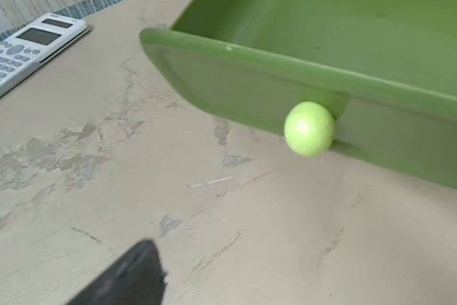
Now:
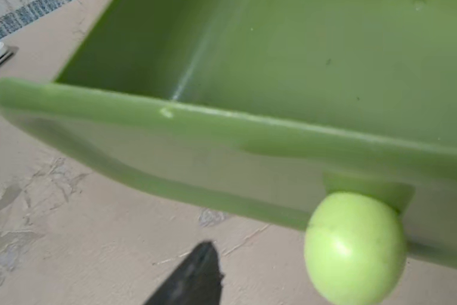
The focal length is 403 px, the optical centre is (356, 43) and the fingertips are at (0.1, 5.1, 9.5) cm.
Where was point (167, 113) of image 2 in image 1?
[229, 49]
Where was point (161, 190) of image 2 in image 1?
[211, 110]
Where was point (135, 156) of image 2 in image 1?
[200, 85]
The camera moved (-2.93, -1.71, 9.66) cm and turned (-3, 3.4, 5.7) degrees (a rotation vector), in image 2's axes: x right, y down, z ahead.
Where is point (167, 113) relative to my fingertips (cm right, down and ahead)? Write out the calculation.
Match in image 1: (229, 49)
Lens distortion: small
With the camera's turn undone = (229, 49) rotated by (3, -3.4, -5.7) degrees = (202, 42)
Disparity in y = 42 − 113 = -71 px
Pixels from centre = 42 − 43 = -1 px
Depth = (focal length × move down − pixels from centre × move ahead) ÷ disparity = (403 × (-1.71) − (-1) × 9.66) ÷ (-71) = (-689.13 − (-9.66)) ÷ (-71) = -679.47 ÷ (-71) = 9.6 cm
Right of the camera = (x − centre x) × depth ÷ focal length = (167 − 356) × 9.6 ÷ 403 = -4.5 cm
Down from the camera = (y − centre y) × depth ÷ focal length = (113 − 43) × 9.6 ÷ 403 = 1.7 cm
From the fingertips = (right, down, depth) − fingertips = (-4.5, 1.7, 9.6) − (0.1, 5.1, 9.5) = (-4.6, -3.4, 0.1) cm
Between the fingers? no
